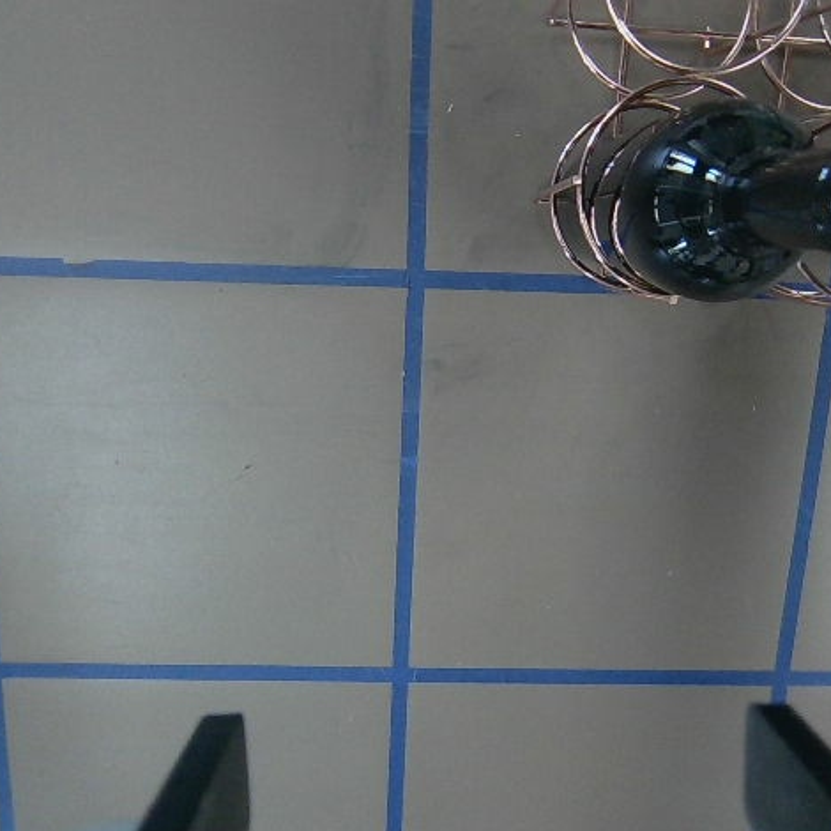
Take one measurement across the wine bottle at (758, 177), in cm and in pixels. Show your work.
Actual size ≈ 6.1 cm
Endpoints: (731, 100), (789, 265)
Size in pixels = √((789 − 731)² + (265 − 100)²) = 175 px
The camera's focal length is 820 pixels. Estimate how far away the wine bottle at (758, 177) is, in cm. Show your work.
Distance from the camera = focal length × actual size ÷ size in pixels = 820 × 6.1 ÷ 175 = 28.6 cm
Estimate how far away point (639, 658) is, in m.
0.502
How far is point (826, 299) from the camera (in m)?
0.401
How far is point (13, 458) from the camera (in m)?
0.461
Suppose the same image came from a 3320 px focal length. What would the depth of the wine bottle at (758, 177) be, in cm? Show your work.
Distance from the camera = focal length × actual size ÷ size in pixels = 3320 × 6.1 ÷ 175 = 115.7 cm
